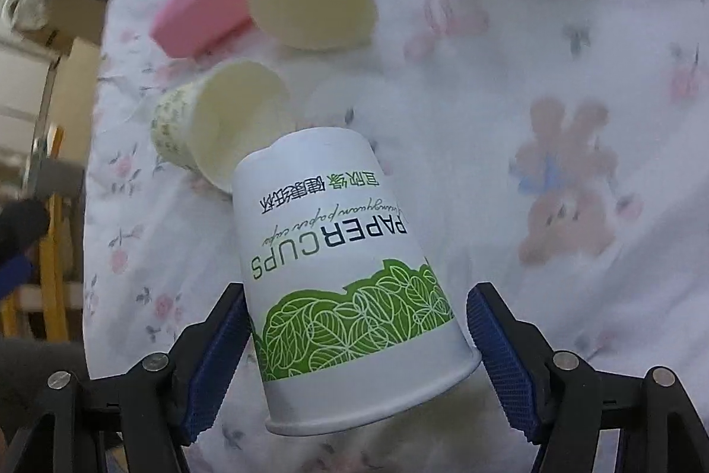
the white cup seen at (356,331) - width - 50 mm
